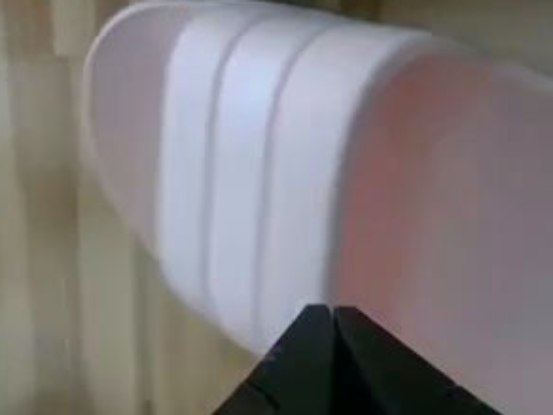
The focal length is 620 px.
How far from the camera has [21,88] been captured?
281mm

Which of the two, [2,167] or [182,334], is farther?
[2,167]

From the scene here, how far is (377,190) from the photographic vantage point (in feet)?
0.597

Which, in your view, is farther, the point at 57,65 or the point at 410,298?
the point at 57,65

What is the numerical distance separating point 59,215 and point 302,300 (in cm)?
17.1

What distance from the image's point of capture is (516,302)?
0.170m

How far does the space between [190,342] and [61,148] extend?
103 mm

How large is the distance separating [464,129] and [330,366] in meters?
0.109

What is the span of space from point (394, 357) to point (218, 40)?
10.8cm

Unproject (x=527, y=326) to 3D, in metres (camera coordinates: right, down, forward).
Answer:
(0.070, 0.033, 0.169)

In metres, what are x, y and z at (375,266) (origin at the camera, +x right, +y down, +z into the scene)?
(0.030, 0.018, 0.186)

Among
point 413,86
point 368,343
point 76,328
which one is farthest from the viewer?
point 76,328

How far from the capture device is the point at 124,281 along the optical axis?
0.266m

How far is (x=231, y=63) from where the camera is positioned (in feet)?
0.516

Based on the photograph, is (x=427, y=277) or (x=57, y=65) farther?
(x=57, y=65)

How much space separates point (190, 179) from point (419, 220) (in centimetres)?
6.7

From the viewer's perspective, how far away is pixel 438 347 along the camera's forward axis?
183 mm

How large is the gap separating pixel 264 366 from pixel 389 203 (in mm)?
112

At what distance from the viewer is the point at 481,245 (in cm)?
17.2

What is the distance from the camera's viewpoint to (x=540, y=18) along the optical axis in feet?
0.541

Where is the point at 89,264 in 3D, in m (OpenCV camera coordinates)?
(-0.083, 0.026, 0.275)

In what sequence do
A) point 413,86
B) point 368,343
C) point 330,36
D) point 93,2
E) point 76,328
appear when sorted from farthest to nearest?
1. point 76,328
2. point 93,2
3. point 413,86
4. point 330,36
5. point 368,343

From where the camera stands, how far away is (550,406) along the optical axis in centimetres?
16.8
